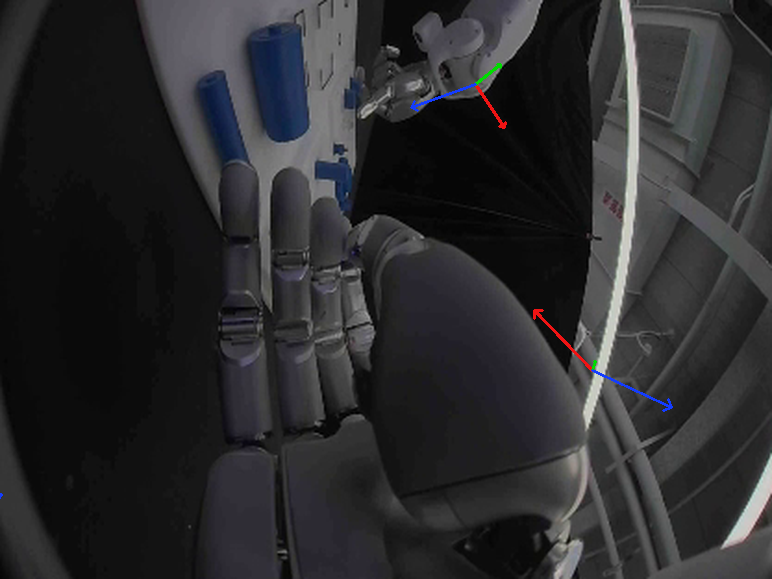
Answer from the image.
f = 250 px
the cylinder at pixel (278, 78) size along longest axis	6.2 cm
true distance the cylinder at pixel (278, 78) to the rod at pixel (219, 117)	5.4 cm
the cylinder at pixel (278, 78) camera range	12.4 cm
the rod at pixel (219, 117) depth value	8.6 cm
